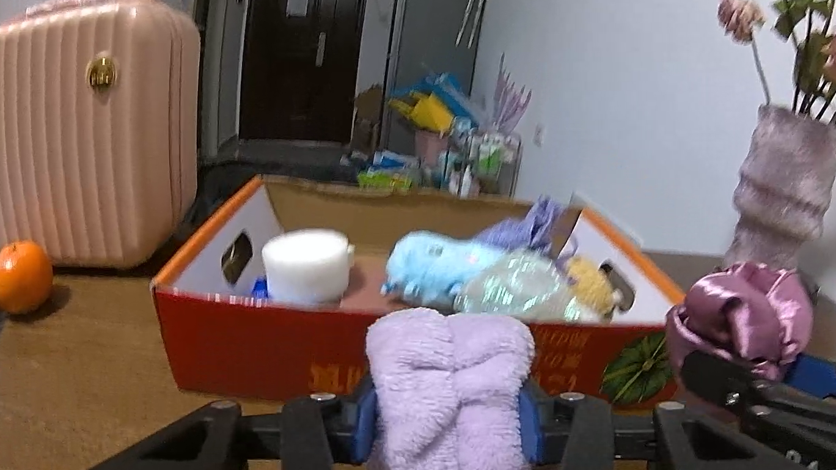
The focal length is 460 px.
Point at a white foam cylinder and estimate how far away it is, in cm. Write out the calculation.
Position in the image: (308, 263)
Opposite edges: (264, 267), (351, 267)
Size in the image = 351 - 264 = 87 px
Actual size ≈ 5.8 cm
Distance from the camera = focal length × actual size / size in the image = 460 × 5.8 / 87 = 30.7 cm
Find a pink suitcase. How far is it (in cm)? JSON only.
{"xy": [73, 132], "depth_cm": 26.2}
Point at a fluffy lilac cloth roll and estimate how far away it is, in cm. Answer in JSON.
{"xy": [452, 382], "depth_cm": 13.0}
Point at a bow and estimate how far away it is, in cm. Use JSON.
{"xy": [745, 309], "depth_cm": 15.3}
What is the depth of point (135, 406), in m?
0.212
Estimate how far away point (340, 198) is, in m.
0.421
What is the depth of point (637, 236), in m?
1.134
